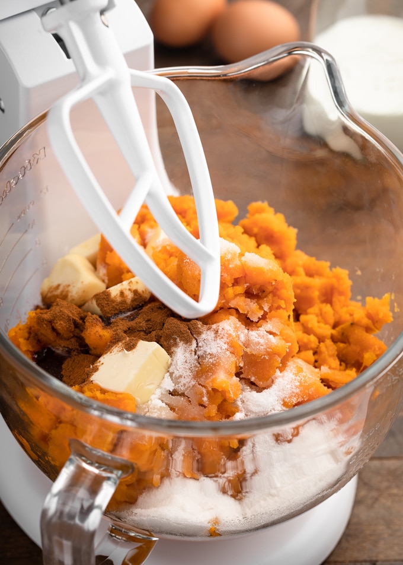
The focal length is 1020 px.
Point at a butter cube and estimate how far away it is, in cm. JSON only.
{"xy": [133, 370], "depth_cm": 51.5}
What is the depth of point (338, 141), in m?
0.62
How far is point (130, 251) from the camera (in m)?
0.45
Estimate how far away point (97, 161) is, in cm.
63.4
